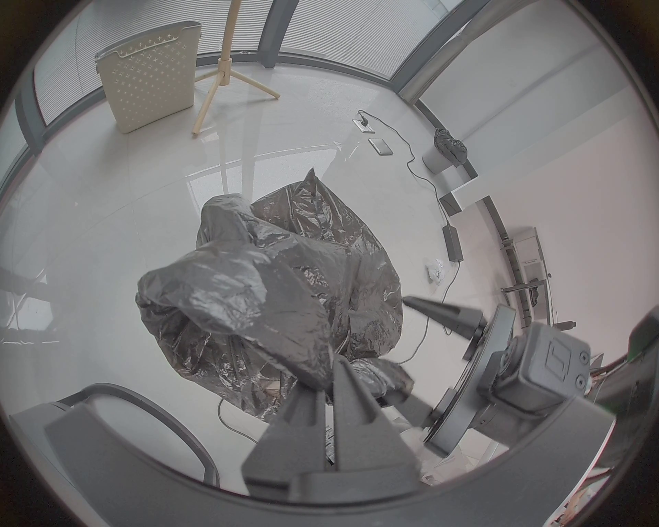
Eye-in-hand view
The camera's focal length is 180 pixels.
camera to the spot at pixel x=232, y=121 distance pls -> about 523mm
Is distance camera to the spot at pixel x=240, y=155 smaller than 760mm? Yes or no? -> yes
Judging from the image, how far is the spot at pixel x=232, y=121 from the spot at pixel x=240, y=155? -> about 202mm
